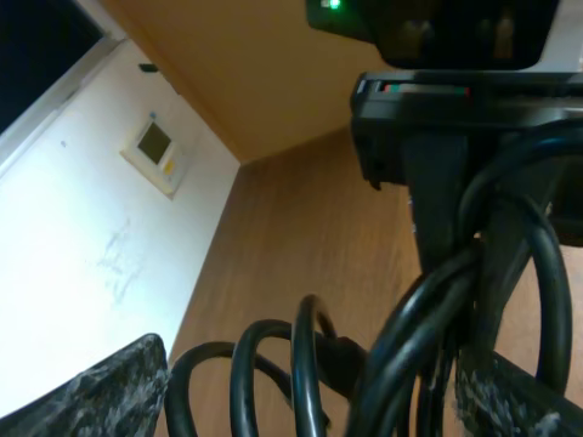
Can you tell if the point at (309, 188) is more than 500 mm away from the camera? Yes
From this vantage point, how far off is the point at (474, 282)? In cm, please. The point at (474, 282) sits about 10.7 cm away.
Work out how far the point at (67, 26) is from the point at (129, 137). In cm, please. The distance is about 26.2 cm.
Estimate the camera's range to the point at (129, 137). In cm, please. The camera is 74.8 cm from the point at (129, 137).
